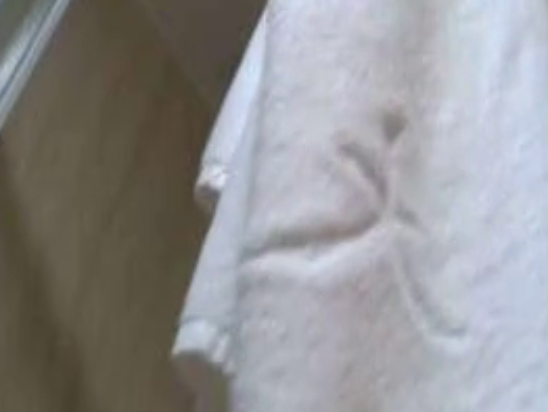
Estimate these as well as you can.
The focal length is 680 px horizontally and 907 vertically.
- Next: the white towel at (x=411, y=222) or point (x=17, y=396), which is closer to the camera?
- The white towel at (x=411, y=222)
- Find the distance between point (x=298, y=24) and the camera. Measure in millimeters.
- 335 millimeters
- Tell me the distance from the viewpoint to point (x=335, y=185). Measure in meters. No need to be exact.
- 0.28 meters
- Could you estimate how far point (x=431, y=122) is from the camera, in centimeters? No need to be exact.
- 34 centimeters
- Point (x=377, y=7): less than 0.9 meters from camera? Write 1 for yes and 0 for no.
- 1
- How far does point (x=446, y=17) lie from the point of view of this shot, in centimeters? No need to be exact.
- 39 centimeters
